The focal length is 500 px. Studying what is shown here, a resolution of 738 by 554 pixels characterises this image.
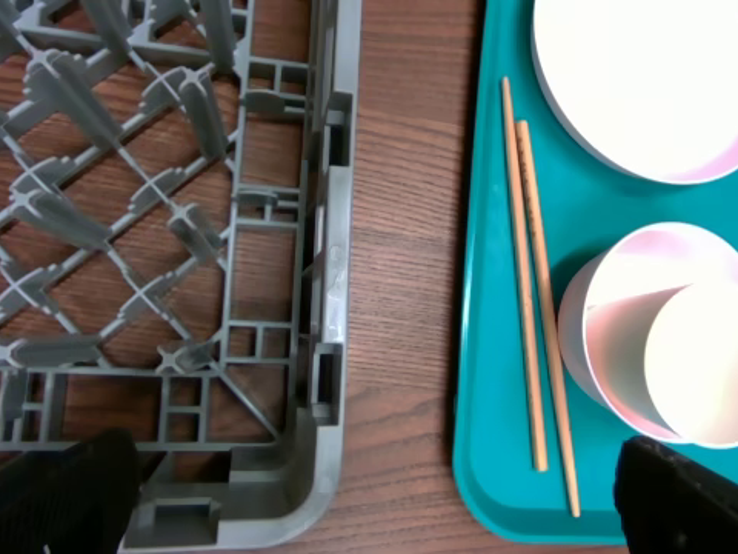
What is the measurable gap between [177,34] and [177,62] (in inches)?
0.78

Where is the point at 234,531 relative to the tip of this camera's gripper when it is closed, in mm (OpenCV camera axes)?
(-46, 51, 72)

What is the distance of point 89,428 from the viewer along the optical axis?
0.252 meters

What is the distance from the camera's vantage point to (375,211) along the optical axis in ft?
0.966

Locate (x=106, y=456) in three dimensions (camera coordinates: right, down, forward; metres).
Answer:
(-0.045, 0.030, 0.085)

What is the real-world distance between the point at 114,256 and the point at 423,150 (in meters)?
0.181

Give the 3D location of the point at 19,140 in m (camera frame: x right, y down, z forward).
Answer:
(-0.181, -0.070, 0.260)

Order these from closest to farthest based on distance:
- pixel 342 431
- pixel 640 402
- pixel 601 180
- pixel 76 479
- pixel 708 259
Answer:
pixel 76 479, pixel 342 431, pixel 640 402, pixel 708 259, pixel 601 180

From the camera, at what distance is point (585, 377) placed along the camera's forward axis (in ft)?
0.870

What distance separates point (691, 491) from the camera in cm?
7.2

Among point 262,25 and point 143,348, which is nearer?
point 143,348

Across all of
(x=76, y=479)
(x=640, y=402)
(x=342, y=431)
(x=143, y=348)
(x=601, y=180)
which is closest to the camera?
(x=76, y=479)

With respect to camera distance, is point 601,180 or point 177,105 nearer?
point 177,105

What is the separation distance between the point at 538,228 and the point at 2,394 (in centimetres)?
29.4

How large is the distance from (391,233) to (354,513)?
15.9 cm

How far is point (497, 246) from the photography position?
30.3 cm

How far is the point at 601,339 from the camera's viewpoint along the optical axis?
0.825 feet

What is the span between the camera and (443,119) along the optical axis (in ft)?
1.011

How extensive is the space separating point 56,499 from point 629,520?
9.6cm

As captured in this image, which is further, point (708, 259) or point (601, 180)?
point (601, 180)

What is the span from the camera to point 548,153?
1.036 feet

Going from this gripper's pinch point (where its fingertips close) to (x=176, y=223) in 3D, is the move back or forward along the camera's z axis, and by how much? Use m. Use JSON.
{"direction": "forward", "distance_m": 0.090}

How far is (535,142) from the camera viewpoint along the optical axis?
12.40 inches

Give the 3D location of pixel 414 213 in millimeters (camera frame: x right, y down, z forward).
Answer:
(27, -38, 299)

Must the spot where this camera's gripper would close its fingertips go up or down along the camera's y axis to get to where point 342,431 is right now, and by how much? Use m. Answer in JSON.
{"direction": "down", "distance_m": 0.021}

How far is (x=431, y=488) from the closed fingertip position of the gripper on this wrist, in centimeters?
21.1

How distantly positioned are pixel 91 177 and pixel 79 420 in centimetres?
12.5
